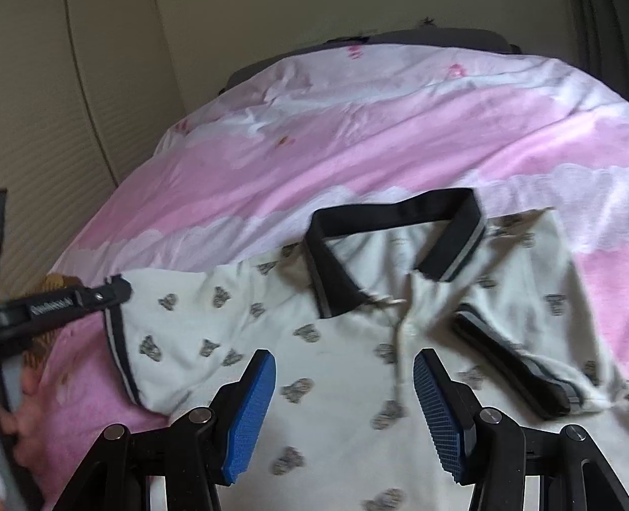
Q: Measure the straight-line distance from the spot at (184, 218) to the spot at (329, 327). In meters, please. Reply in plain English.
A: A string stretched from the spot at (184, 218) to the spot at (329, 327) would measure 0.306 m.
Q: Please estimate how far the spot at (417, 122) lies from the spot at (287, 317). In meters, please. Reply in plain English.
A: Between the spot at (417, 122) and the spot at (287, 317), the distance is 0.342 m.
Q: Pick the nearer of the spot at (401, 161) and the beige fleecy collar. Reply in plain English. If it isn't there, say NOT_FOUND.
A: NOT_FOUND
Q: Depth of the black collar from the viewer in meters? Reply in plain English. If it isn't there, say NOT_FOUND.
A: The image puts the black collar at a depth of 0.260 m.
